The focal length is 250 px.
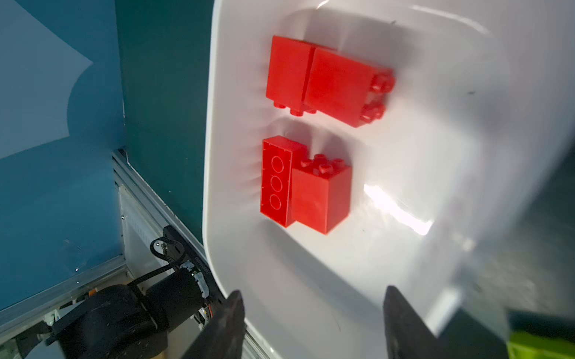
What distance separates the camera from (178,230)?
0.41m

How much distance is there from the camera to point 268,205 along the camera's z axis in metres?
0.21

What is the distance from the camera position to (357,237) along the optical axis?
193 mm

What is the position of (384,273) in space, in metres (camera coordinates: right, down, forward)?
(0.072, 0.064, 0.184)

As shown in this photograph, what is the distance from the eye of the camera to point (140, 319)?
1.020 ft

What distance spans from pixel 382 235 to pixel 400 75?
10.2 cm

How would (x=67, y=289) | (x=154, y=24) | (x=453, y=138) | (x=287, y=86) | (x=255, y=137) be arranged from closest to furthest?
1. (x=453, y=138)
2. (x=287, y=86)
3. (x=255, y=137)
4. (x=154, y=24)
5. (x=67, y=289)

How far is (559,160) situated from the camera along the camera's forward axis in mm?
108

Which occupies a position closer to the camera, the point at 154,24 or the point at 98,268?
the point at 154,24

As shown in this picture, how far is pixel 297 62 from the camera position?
0.485 feet

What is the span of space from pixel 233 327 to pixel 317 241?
14.6 centimetres

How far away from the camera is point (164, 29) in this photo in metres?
0.29

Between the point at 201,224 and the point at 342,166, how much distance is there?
9.98 inches

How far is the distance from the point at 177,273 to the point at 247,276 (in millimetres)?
192

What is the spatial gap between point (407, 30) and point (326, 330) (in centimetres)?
20.6

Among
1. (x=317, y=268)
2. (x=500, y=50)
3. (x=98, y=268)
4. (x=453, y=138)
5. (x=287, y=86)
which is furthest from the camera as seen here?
(x=98, y=268)

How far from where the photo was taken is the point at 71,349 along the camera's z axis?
0.28 metres

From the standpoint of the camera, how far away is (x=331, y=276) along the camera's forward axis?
22.1 centimetres

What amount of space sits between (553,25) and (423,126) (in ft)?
0.21

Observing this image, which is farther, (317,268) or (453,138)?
(317,268)

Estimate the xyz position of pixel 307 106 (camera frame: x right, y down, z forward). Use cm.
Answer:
(1.3, -4.4, 15.5)

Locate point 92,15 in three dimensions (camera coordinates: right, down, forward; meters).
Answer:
(-0.290, -0.231, 0.382)

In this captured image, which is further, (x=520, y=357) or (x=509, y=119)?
(x=520, y=357)
